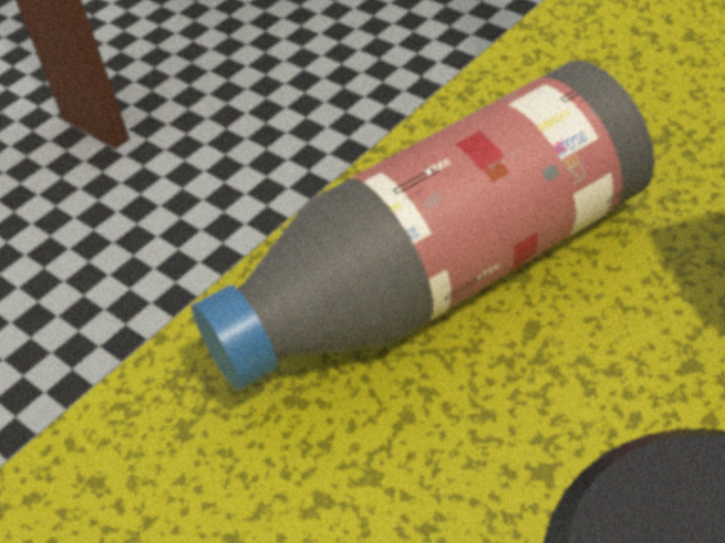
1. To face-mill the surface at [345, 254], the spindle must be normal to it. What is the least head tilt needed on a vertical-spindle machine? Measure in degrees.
36
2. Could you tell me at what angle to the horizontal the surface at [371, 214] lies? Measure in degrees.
14
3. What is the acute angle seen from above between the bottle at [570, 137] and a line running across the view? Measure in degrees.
33
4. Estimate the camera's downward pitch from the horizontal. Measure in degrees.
47
